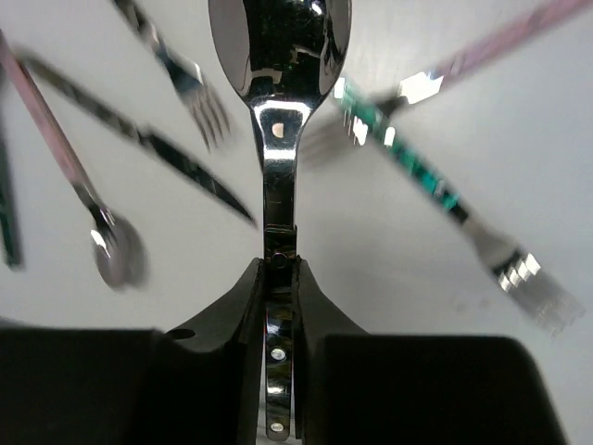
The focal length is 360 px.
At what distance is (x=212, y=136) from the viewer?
26.1cm

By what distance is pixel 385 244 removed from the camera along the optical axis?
249 millimetres

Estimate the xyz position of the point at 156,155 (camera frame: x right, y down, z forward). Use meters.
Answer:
(-0.106, -0.055, 0.273)

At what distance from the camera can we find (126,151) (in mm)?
278

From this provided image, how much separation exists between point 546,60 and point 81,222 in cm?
35.0

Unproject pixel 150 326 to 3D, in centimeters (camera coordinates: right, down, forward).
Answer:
(-12.3, 8.3, 30.3)

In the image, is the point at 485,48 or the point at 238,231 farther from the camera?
the point at 238,231

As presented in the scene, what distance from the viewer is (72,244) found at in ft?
1.000

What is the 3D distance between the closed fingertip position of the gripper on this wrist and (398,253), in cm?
12.4

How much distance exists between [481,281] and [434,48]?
0.152 m

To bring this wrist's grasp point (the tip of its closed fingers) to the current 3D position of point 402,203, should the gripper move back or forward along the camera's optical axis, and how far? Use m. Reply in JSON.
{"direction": "forward", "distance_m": 0.092}

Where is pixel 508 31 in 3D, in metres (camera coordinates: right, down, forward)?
(0.125, -0.116, 0.211)

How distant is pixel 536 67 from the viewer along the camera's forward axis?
212mm

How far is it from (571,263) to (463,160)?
0.093 m

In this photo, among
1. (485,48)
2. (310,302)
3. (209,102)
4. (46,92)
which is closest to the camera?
(310,302)

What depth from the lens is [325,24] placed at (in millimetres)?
109

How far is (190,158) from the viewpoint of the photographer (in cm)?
26.8

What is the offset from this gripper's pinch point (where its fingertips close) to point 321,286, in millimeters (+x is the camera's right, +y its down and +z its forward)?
(25, 25, 114)

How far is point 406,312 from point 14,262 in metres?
0.338

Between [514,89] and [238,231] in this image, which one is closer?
[514,89]

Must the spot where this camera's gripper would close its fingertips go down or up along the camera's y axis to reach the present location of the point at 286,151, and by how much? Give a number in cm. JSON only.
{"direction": "up", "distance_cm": 4.2}

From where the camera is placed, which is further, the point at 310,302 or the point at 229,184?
the point at 229,184

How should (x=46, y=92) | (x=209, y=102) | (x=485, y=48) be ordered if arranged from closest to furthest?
(x=485, y=48) < (x=209, y=102) < (x=46, y=92)

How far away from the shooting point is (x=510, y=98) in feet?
0.712

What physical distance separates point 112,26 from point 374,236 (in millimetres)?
244

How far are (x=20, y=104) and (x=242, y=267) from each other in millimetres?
225

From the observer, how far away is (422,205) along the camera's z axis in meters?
0.239
